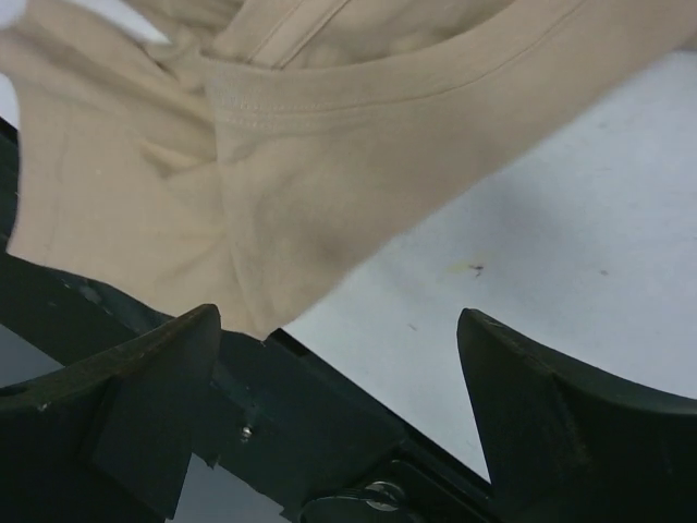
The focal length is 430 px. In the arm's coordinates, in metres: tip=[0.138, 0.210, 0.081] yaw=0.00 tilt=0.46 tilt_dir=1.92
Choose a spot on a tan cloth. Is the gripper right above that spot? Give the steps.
Tan cloth: pixel (344, 117)
Spot straight below the gripper: (366, 230)
Offset right in the image ≈ -0.012 m
Offset up in the image ≈ 0.056 m
Image right, in the arm's axes = (cos(yaw), sin(yaw)) = (cos(0.00), sin(0.00)) = (1.000, 0.000)
Image up, in the arm's axes = (-sin(yaw), cos(yaw)) = (0.000, 1.000)
Move = offset right · image right + offset up · image up = -0.012 · (1.000, 0.000) + 0.056 · (0.000, 1.000) = (-0.012, 0.056) m
Goal = tip + move = (0.138, 0.210) + (-0.012, 0.056) = (0.126, 0.266) m
Distance to move = √((-0.012)² + 0.056²) = 0.057 m
Lined up (within 0.02 m)? 0.057 ≥ 0.02, so no
